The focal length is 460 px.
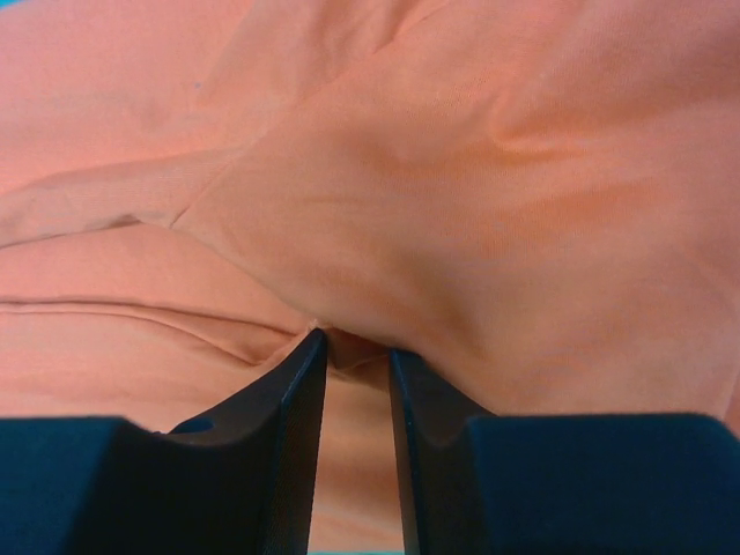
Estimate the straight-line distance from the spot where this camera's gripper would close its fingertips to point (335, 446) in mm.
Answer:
50

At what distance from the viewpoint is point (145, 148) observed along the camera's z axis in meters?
0.151

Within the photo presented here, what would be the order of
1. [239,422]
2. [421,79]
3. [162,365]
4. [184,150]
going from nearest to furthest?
[239,422]
[421,79]
[184,150]
[162,365]

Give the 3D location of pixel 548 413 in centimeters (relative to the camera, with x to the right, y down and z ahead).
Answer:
(4.9, 3.7, 12.6)

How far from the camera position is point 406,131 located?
119 millimetres

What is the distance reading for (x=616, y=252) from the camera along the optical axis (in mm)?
113

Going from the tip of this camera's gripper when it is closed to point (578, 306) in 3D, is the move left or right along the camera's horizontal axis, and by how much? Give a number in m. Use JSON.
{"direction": "right", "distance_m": 0.060}

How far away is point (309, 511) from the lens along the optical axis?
4.41 inches

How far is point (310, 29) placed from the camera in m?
0.125

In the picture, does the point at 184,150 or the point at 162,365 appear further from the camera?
the point at 162,365

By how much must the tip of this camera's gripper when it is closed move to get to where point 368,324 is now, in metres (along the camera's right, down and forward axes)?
(0.005, -0.007, -0.020)

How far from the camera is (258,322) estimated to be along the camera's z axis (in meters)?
0.164

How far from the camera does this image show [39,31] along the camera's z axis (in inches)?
6.01

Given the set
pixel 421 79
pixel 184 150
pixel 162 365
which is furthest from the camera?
pixel 162 365

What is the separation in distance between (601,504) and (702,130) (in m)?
0.109

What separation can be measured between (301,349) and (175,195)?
62mm

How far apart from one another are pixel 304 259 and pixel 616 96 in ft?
0.288

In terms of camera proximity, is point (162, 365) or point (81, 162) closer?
point (81, 162)

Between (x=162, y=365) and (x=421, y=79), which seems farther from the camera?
(x=162, y=365)

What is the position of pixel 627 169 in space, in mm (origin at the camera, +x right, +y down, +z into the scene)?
(63, -27, 111)

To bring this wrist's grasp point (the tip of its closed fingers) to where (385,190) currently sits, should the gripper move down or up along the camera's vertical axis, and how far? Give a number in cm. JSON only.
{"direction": "up", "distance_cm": 4.3}

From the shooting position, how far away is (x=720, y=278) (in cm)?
11.0

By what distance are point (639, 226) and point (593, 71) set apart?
0.127ft

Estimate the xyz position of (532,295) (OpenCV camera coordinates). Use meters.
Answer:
(0.042, 0.004, 0.121)

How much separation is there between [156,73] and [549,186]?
12.7 cm

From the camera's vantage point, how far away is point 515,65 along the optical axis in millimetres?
110

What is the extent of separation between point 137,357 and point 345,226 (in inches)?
4.72
